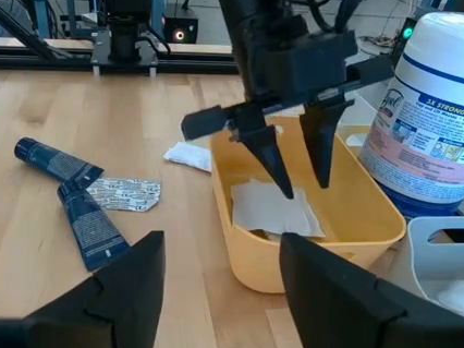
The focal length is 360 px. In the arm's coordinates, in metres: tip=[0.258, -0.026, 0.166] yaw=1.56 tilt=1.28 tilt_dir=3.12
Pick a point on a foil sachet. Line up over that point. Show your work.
Foil sachet: pixel (124, 192)
Going straight down, the gripper lands: below the image
Gap right in the image ≈ -0.080 m
Gap up in the image ≈ 0.244 m
Image right, in the arm's axes = (cos(yaw), sin(yaw)) = (cos(1.56), sin(1.56)) = (0.011, 1.000)
Image up, in the arm's axes = (-sin(yaw), cos(yaw)) = (-1.000, 0.011)
Move = gap right · image right + gap up · image up = -0.080 · (0.011, 1.000) + 0.244 · (-1.000, 0.011) = (-0.245, -0.077) m
Goal = tip + move = (0.258, -0.026) + (-0.245, -0.077) = (0.013, -0.103) m
Length of the move = √((-0.245)² + (-0.077)²) = 0.257 m
Lined up to begin with (within 0.02 m)? 0.257 ≥ 0.02, so no
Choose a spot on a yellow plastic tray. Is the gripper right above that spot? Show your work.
Yellow plastic tray: pixel (358, 227)
Going straight down, the gripper lands: below the image
Gap right in the image ≈ 0.154 m
Gap up in the image ≈ 0.169 m
Image right, in the arm's axes = (cos(yaw), sin(yaw)) = (cos(1.56), sin(1.56)) = (0.011, 1.000)
Image up, in the arm's axes = (-sin(yaw), cos(yaw)) = (-1.000, 0.011)
Move = gap right · image right + gap up · image up = 0.154 · (0.011, 1.000) + 0.169 · (-1.000, 0.011) = (-0.167, 0.156) m
Goal = tip + move = (0.258, -0.026) + (-0.167, 0.156) = (0.091, 0.130) m
Length of the move = √((-0.167)² + 0.156²) = 0.229 m
Lined up (within 0.02 m)? 0.229 ≥ 0.02, so no
